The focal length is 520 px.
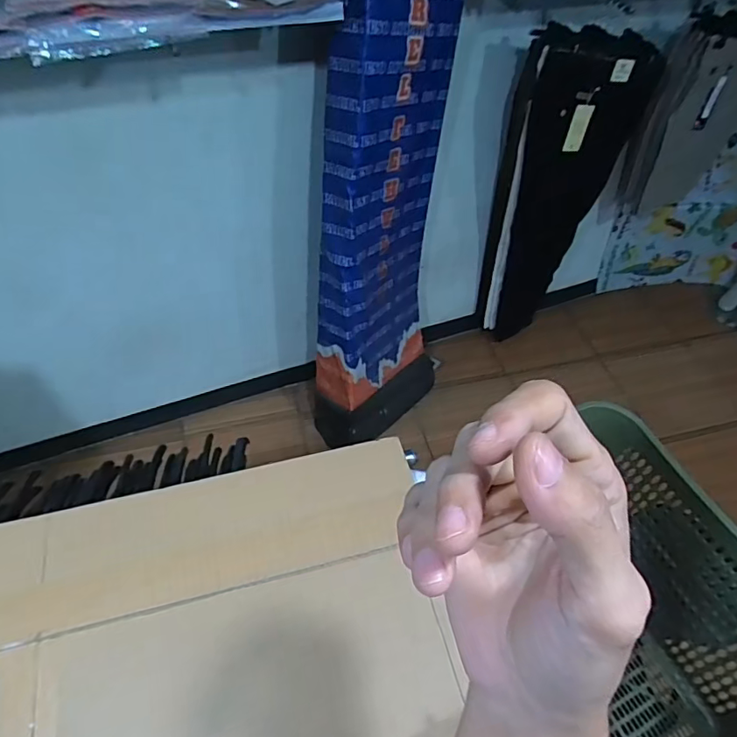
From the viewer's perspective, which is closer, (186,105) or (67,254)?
(186,105)

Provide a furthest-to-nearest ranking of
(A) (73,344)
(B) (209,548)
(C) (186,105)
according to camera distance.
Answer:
(A) (73,344), (C) (186,105), (B) (209,548)

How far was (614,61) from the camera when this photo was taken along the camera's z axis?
133.6 centimetres

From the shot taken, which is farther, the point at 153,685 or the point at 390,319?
the point at 390,319

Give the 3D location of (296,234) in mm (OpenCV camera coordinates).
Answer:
(-221, -411, 1591)

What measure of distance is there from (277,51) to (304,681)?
1.34 meters

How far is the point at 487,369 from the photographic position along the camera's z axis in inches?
81.95

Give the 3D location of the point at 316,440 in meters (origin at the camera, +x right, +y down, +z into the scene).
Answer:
(-0.177, 0.245, 1.767)

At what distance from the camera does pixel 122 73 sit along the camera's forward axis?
1.20m

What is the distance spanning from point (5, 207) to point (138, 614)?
1.28m

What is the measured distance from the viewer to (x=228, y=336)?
5.747 ft

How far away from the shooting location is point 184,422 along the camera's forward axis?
6.028 ft

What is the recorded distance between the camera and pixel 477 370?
209.5 centimetres

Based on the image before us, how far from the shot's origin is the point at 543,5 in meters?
1.40

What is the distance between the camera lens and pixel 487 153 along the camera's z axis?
1690 mm

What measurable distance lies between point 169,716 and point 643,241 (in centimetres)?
228.3

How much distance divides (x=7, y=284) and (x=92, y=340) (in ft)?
0.89

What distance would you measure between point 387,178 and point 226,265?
0.59 metres

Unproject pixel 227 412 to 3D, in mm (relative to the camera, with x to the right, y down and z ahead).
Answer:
(-499, 156, 1839)

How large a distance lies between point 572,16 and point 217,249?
1.18 metres

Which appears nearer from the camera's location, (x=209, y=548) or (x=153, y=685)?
(x=153, y=685)

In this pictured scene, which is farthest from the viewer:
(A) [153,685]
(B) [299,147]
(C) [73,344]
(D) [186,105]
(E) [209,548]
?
(C) [73,344]

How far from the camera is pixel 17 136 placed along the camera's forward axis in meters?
1.23
